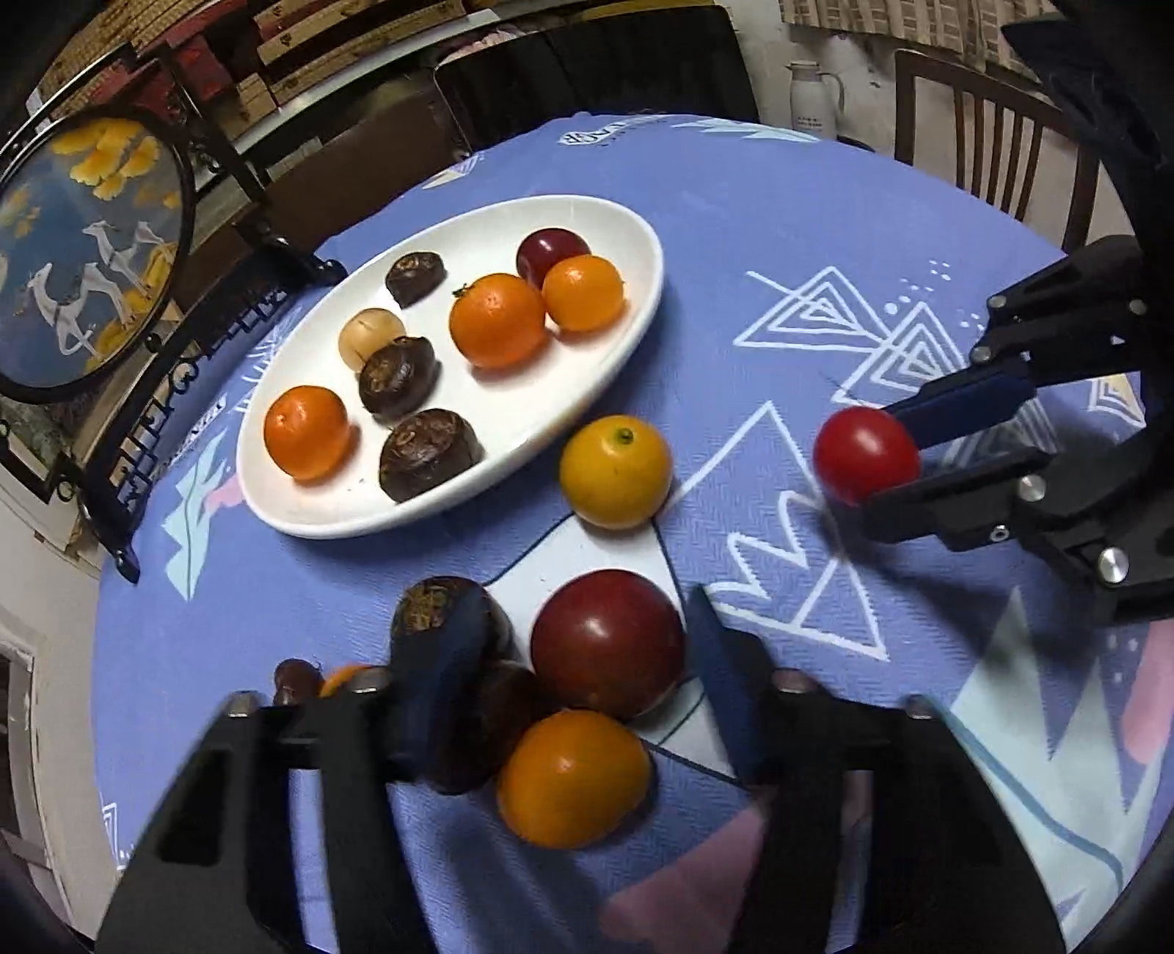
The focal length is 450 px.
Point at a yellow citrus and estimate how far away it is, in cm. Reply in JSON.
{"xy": [615, 472], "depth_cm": 12.9}
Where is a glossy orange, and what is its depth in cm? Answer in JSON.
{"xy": [574, 776], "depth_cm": 8.7}
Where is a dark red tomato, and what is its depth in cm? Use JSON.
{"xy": [607, 643], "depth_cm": 10.2}
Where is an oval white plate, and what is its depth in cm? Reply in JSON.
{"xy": [639, 243], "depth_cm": 19.8}
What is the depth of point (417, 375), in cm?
20.2
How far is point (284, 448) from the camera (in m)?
0.177
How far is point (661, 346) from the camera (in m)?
0.195
